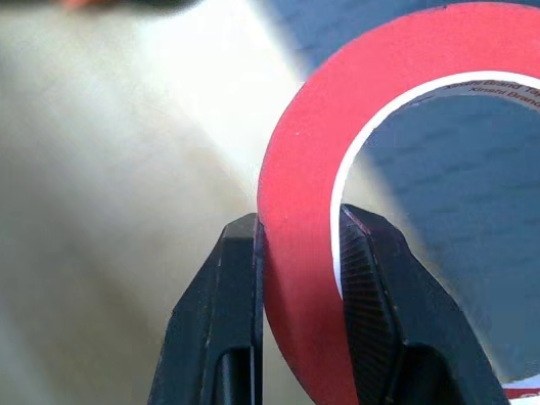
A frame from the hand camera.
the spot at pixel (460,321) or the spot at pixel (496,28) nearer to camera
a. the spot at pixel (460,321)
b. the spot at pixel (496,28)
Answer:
a.
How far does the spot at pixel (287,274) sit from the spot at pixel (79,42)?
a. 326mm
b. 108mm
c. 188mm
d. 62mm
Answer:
c.
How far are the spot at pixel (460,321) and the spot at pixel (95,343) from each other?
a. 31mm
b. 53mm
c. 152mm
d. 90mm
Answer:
c.
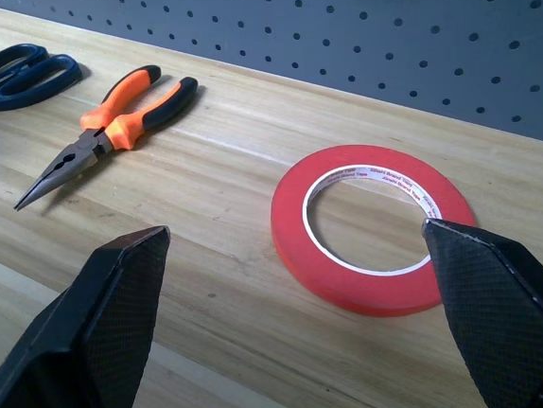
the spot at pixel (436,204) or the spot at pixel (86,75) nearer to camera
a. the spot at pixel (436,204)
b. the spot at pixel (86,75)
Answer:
a.
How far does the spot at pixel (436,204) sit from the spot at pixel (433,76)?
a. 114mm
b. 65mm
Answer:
a.
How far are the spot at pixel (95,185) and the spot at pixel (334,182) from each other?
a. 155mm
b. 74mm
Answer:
a.
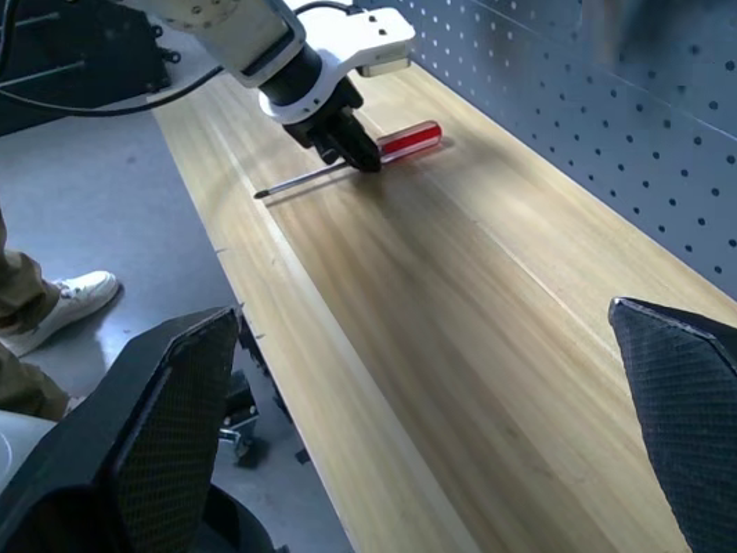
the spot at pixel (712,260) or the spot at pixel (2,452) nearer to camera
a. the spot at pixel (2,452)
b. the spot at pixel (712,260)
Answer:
a.
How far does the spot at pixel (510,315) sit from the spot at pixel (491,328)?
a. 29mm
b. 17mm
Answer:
b.
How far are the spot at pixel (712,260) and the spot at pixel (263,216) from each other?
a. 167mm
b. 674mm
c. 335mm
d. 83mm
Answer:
c.
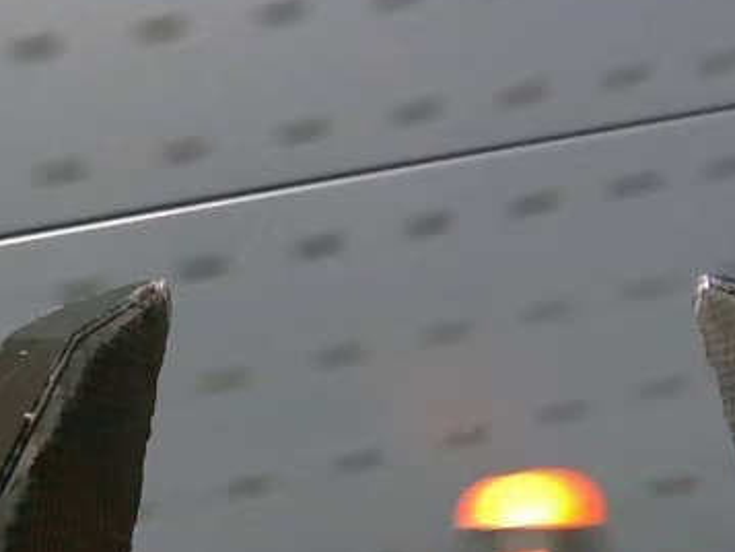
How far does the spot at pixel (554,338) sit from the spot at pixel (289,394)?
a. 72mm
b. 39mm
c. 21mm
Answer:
a.
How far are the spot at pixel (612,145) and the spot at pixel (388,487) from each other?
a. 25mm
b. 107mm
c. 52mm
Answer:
b.
